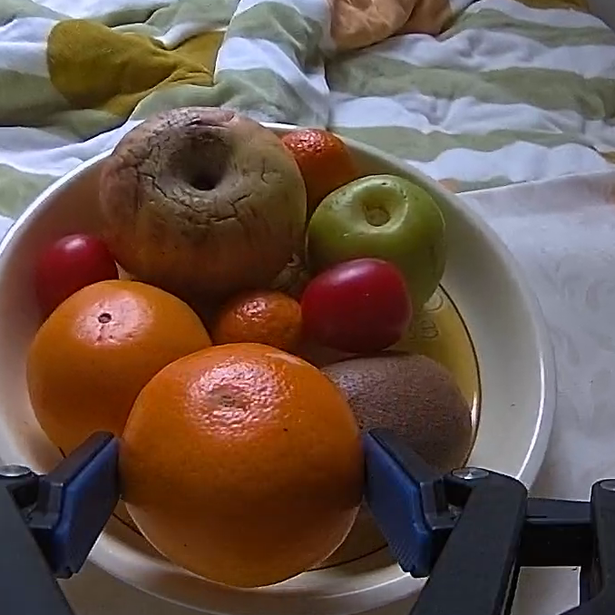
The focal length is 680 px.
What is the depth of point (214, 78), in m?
0.58
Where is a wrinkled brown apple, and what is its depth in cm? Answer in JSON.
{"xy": [203, 203], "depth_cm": 21.5}
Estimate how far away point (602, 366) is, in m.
0.26
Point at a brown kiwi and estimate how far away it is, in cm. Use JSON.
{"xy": [403, 407], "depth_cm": 19.0}
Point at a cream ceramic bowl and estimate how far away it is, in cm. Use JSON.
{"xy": [512, 285], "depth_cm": 24.3}
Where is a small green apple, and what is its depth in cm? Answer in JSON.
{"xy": [377, 232], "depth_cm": 22.7}
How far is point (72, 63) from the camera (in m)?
0.60
